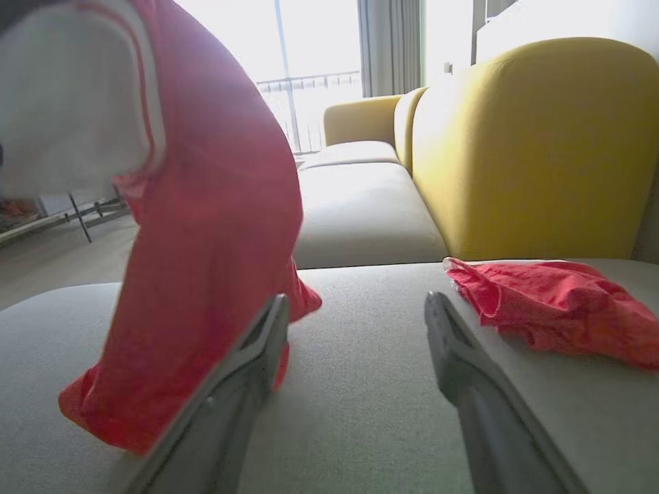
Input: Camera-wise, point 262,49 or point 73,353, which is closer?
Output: point 73,353
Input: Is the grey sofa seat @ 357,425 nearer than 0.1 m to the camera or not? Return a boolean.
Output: false
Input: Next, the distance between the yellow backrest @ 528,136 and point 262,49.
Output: 4.01 m
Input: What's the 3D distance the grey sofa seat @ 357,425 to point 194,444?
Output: 0.21 m
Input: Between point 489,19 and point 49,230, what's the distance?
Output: 3.23 m
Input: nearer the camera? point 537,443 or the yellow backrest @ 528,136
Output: point 537,443
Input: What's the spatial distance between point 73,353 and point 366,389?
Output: 0.34 m
